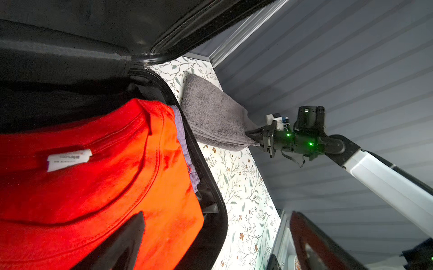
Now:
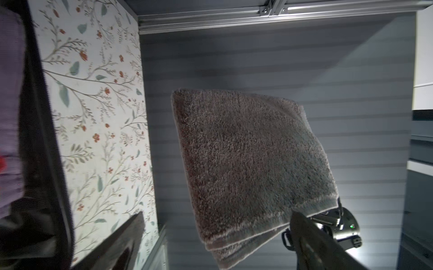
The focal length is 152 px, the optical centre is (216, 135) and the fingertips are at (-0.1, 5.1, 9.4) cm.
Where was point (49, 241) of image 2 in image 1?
[214, 205]
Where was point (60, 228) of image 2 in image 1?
[217, 198]
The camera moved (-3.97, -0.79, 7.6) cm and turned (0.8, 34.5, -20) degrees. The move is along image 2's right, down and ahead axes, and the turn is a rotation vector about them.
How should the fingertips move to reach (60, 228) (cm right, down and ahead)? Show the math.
Same point in image 1: (217, 198)
Lens distortion: small
Without the rotation = (217, 198) rotated by (-0.8, -34.5, 20) degrees = (83, 194)
Parallax in y = 194 - 228 = -34 px
Pixels from centre = 194 - 135 = 59 px
Depth = (focal length * move down - pixels from centre * move ahead) / parallax = (152 * (-0.79) - 59 * 7.6) / (-34) = (-120.08 - 448.4) / (-34) = -568.48 / (-34) = 16.7 cm
Right of the camera: about -17.3 cm
Down from the camera: about 9.7 cm
From the fingertips = (right, down, depth) - fingertips = (-17.3, 9.7, 16.7) - (-0.1, 5.1, 9.4) = (-17.2, 4.6, 7.3) cm
If I closed now, would that point be between the fingertips? no
